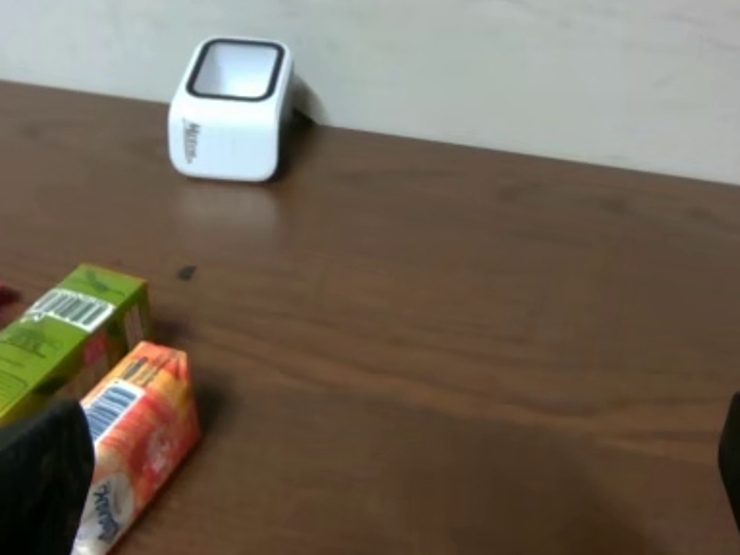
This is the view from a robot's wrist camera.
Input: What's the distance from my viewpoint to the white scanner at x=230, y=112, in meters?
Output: 0.48 m or so.
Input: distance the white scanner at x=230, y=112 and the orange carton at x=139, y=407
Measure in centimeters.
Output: They're about 29 cm apart.
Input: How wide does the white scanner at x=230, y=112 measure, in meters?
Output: Around 0.09 m, I'd say.
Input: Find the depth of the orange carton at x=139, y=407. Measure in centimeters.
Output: Looks like 24 cm.
